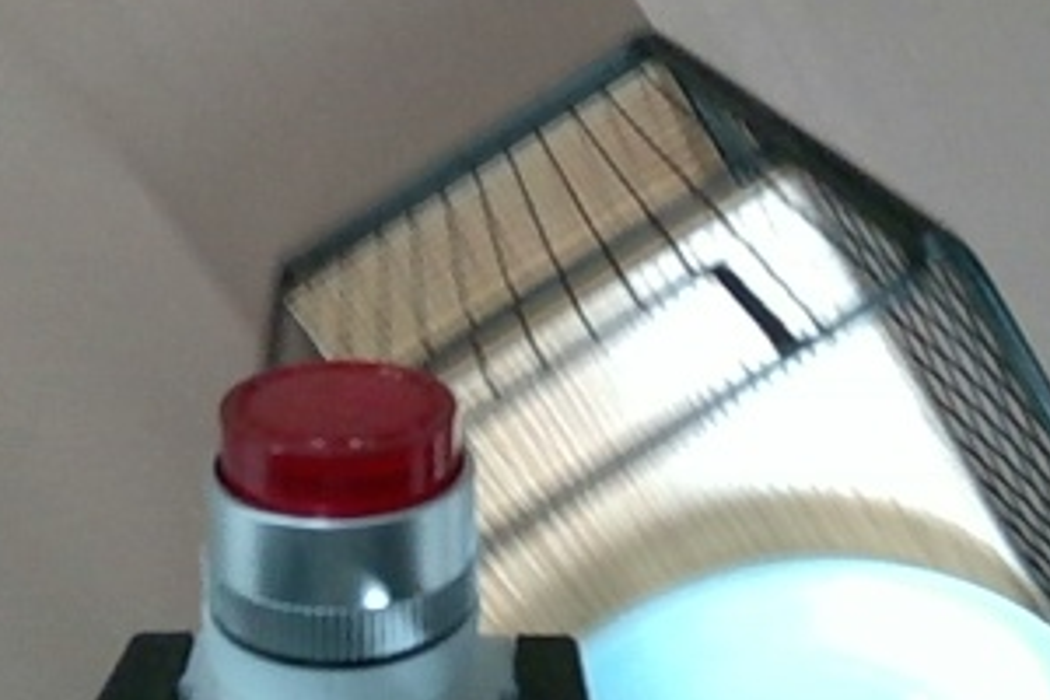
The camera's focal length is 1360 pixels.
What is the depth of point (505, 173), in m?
0.456
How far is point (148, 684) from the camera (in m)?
0.147
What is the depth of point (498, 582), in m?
0.353
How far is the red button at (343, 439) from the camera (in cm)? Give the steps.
Physical span ≈ 2.2 cm
Edges: (222, 439), (456, 439)
Apparent span = 456 − 222 = 234 px
Depth = focal length × physical span ÷ apparent span = 1360 × 2.2 ÷ 234 = 12.8 cm
